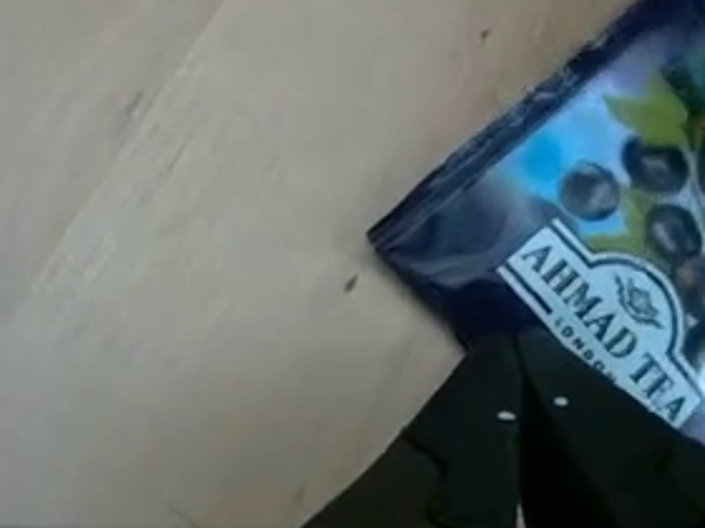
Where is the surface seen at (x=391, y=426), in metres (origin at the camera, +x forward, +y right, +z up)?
(0.107, 0.005, -0.021)

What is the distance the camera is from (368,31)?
123 millimetres

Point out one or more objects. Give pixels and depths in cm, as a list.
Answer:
- tea sachet [688,227]: 11.4 cm

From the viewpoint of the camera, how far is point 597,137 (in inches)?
4.61

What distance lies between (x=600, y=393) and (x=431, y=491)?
28 mm

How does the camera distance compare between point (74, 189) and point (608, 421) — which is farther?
point (74, 189)

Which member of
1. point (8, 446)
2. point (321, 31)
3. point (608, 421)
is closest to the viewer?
point (608, 421)

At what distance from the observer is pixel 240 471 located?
0.334 ft

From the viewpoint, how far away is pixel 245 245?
4.32 inches

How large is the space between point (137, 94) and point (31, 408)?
0.043m

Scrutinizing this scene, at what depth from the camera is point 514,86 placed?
0.125 metres

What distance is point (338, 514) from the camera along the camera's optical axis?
0.203 feet

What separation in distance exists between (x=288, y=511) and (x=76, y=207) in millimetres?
47

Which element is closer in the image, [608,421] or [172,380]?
[608,421]

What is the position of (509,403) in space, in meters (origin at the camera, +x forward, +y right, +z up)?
(0.084, 0.016, -0.014)

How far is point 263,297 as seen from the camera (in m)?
0.108

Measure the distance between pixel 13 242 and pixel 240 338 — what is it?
30 mm

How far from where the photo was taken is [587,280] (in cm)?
11.2
